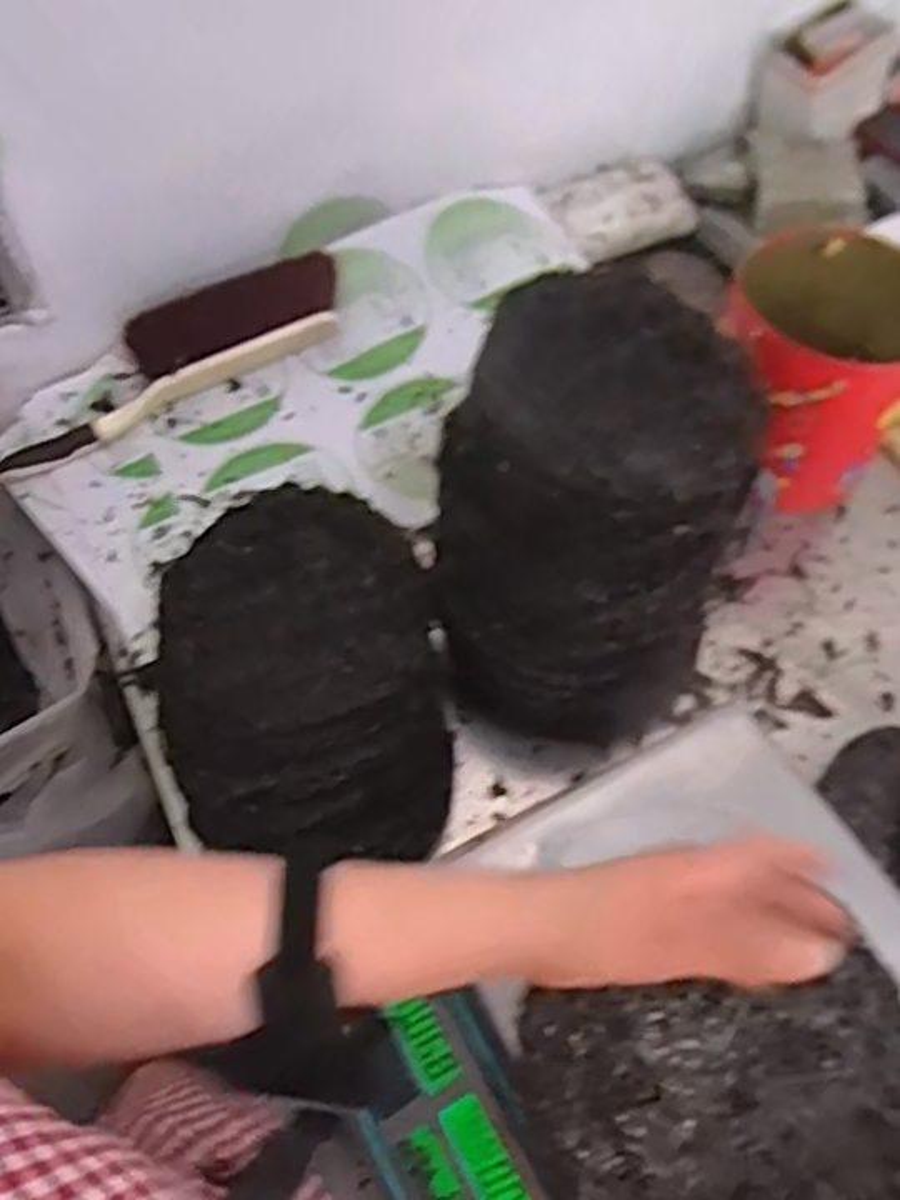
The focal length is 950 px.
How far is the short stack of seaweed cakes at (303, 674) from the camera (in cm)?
71.5
